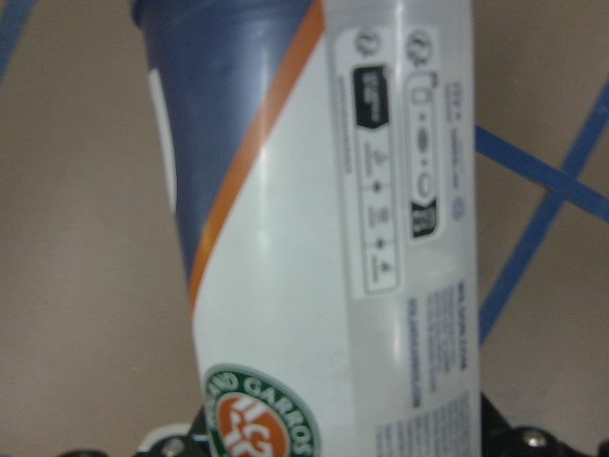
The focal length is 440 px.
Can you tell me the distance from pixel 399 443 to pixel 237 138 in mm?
68

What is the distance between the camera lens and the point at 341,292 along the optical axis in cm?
8.3

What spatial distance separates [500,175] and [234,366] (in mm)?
161

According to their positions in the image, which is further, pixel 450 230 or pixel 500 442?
pixel 500 442

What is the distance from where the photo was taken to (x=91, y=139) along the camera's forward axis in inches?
7.51

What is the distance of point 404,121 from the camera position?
0.262 ft

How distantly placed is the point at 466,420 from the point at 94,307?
165mm

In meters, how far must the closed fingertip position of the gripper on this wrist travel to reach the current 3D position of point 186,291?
0.084

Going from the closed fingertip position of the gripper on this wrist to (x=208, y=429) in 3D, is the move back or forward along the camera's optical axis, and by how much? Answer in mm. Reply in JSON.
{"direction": "back", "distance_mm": 61}

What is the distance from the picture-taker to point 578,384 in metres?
0.215

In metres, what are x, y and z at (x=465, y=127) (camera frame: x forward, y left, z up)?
(0.089, -0.032, 0.021)

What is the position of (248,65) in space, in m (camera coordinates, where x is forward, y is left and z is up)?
(0.076, 0.010, 0.028)

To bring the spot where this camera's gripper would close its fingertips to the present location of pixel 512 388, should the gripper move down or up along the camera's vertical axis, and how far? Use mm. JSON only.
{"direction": "down", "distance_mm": 19}

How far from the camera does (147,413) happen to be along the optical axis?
0.680ft

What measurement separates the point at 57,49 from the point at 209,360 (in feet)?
0.536

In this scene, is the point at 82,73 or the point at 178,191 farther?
the point at 82,73

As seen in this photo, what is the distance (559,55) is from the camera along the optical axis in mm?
195

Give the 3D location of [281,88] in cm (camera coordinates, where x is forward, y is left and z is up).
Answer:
(7.6, 0.4, 2.4)

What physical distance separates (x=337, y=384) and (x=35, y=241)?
0.168 metres

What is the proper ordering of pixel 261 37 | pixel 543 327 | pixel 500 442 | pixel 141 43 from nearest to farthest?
pixel 261 37
pixel 500 442
pixel 141 43
pixel 543 327

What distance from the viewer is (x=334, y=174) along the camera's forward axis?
0.079 meters

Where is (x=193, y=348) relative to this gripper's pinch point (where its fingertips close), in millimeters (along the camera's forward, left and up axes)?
(44, 64, 3)

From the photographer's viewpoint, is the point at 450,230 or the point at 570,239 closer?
the point at 450,230

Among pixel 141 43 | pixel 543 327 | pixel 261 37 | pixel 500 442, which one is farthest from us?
pixel 543 327

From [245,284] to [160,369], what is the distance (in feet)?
0.473

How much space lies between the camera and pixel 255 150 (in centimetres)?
7.8

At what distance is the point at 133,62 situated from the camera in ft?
0.615
